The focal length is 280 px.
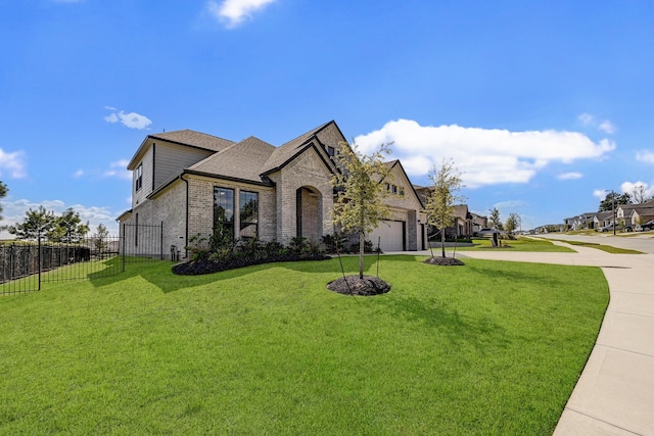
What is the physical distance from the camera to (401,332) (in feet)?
16.6

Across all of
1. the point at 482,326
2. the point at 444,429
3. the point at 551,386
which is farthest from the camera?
the point at 482,326

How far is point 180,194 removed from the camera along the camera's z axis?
13.6m

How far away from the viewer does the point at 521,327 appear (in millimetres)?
5246

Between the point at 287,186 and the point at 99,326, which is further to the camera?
the point at 287,186

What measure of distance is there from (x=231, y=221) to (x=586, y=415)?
13.2m

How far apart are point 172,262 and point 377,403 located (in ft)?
38.4

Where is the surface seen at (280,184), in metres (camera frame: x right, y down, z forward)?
(-2.41, -1.75, 14.65)

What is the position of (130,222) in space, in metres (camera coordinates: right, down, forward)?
(-17.19, 0.36, 24.64)

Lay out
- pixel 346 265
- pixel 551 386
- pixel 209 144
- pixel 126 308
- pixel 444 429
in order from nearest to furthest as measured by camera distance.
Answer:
pixel 444 429 < pixel 551 386 < pixel 126 308 < pixel 346 265 < pixel 209 144

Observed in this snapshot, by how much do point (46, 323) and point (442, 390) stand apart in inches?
307

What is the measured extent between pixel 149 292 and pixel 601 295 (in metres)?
11.9

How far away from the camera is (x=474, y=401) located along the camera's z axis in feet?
10.6

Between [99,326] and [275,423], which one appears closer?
[275,423]

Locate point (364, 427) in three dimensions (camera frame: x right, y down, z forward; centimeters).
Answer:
(38, 212, 285)

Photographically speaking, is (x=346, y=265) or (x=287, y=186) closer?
(x=346, y=265)

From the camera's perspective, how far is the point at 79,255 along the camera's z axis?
21406mm

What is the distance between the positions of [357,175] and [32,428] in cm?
744

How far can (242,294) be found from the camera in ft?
23.6

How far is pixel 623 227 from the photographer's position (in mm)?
62000

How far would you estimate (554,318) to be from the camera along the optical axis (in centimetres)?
568

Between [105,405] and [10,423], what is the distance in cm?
89

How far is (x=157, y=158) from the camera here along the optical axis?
18.2m
